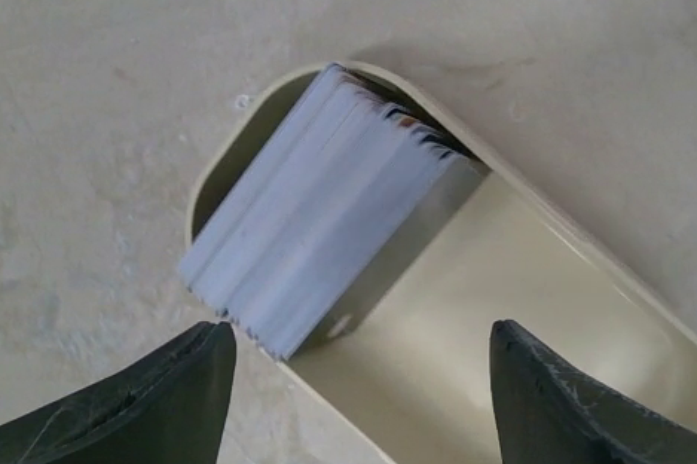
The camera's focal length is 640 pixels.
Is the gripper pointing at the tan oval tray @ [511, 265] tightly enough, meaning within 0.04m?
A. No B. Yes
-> A.
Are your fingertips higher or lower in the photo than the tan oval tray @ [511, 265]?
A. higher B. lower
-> B.
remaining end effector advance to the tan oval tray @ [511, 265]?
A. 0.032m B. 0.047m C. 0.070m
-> C.
